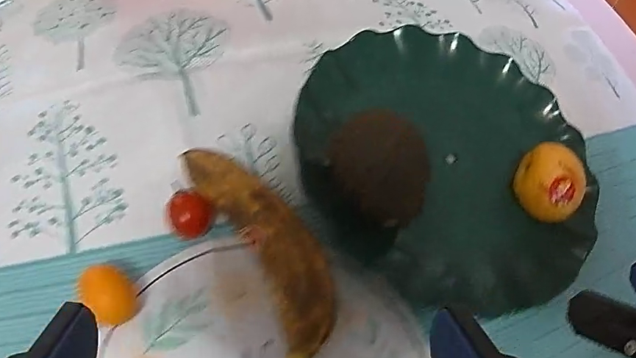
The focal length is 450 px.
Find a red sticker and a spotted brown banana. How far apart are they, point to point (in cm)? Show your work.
Red sticker: at (565, 191), depth ≈ 24.7 cm
Spotted brown banana: at (276, 262), depth ≈ 24.1 cm
Difference across the image ≈ 19.5 cm
Depth difference = 24.7 - 24.1 = 0.6 cm
Straight-line distance = √(difference across the image² + depth difference²) = √(19.5² + 0.6²) = 19.5 cm
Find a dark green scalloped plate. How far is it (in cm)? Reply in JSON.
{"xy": [482, 270], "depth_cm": 26.1}
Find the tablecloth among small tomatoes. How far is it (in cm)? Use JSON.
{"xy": [163, 254], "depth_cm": 27.0}
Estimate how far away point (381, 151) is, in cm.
25.0
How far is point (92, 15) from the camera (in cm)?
38.3
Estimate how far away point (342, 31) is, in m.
0.381
